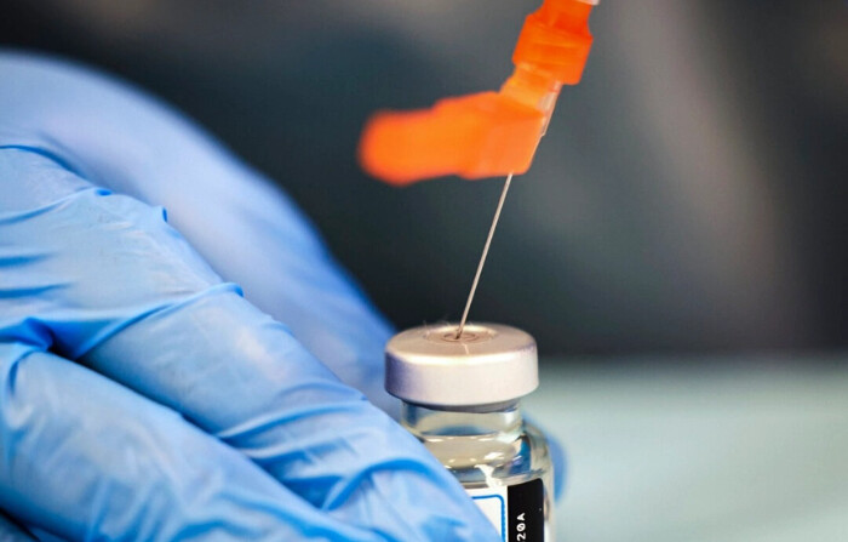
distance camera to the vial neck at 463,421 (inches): 4
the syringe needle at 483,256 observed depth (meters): 0.12
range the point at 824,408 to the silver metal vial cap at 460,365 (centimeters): 6
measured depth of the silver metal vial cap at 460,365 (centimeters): 11
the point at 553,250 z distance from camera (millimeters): 149
